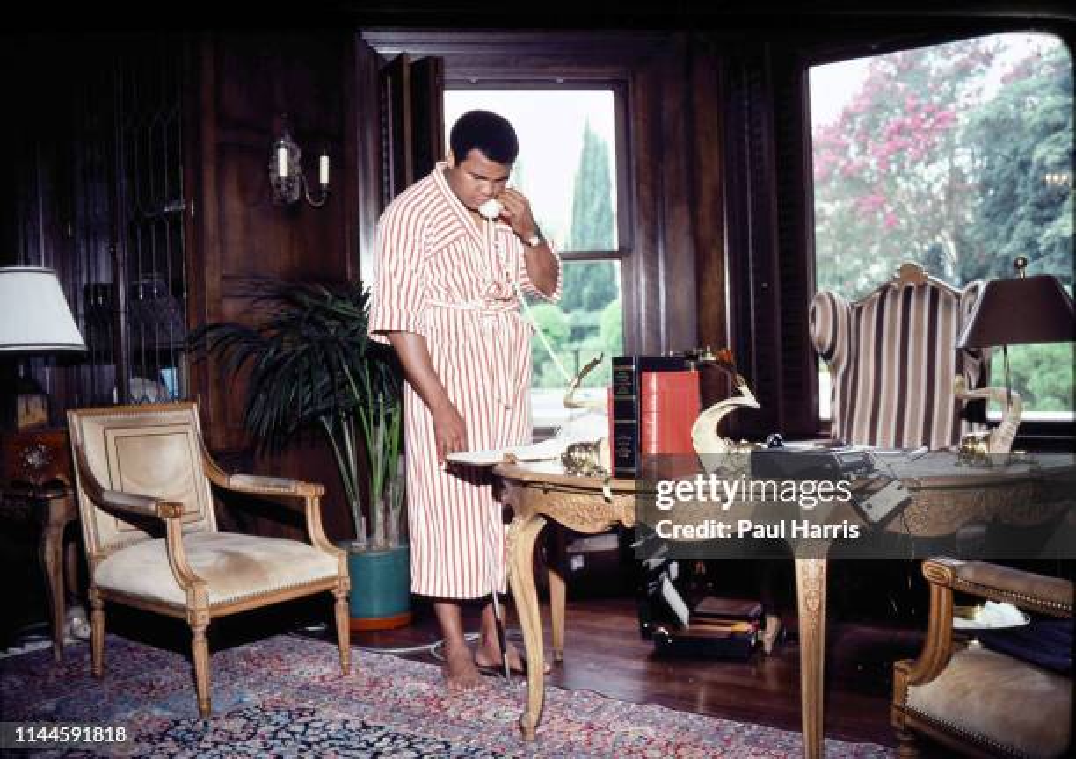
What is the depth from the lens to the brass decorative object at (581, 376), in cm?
246.9
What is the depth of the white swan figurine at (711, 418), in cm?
217.8
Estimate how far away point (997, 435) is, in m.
2.316
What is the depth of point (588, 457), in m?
2.305
